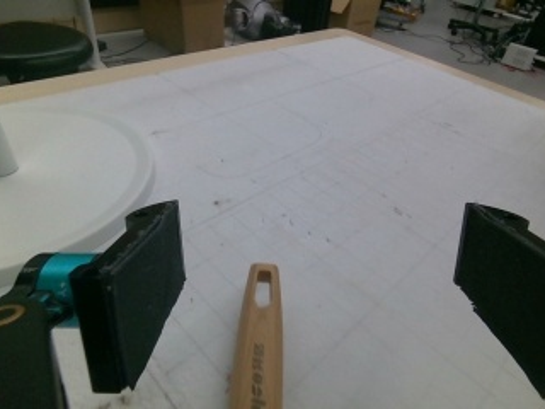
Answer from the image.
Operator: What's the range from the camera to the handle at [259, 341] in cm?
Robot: Looks like 17.7 centimeters.
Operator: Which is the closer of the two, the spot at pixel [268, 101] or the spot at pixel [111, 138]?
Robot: Looks like the spot at pixel [111, 138].
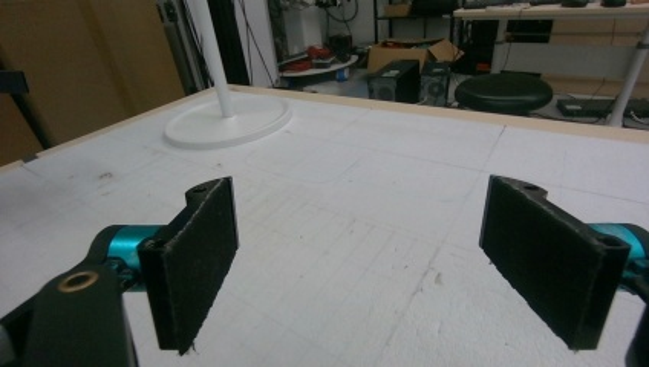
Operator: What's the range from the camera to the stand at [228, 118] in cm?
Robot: Looks like 55.4 centimeters.
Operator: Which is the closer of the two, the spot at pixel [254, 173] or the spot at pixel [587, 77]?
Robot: Looks like the spot at pixel [254, 173].
